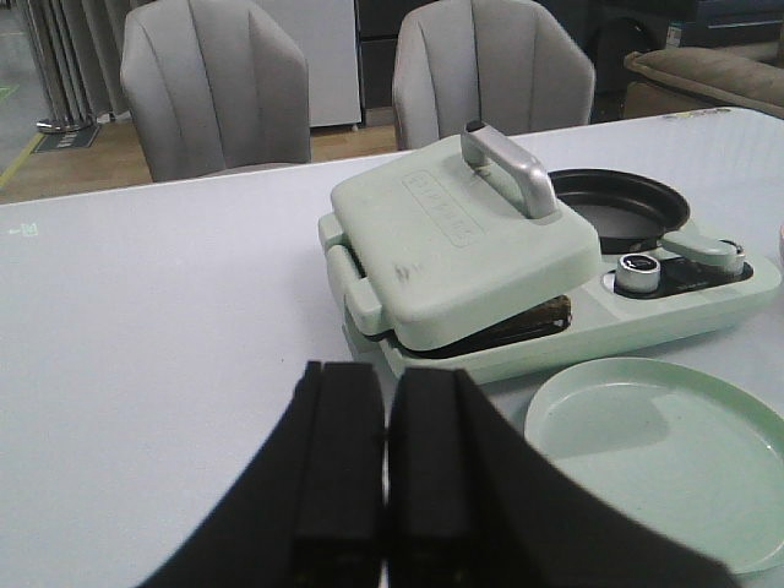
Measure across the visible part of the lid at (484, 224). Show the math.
Physical size ≈ 16.1 cm
Opposite edges: (362, 277), (553, 195)
Size in the image = sqrt((553 - 362)^2 + (277 - 195)^2) = 208 px
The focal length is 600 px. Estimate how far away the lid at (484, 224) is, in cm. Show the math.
Distance = focal length * physical size / size in the image = 600 * 16.1 / 208 = 46.4 cm
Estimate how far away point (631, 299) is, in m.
0.49
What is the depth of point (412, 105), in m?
1.35
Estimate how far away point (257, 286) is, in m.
0.64
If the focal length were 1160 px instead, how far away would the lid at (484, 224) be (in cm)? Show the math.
Distance = focal length * physical size / size in the image = 1160 * 16.1 / 208 = 89.8 cm
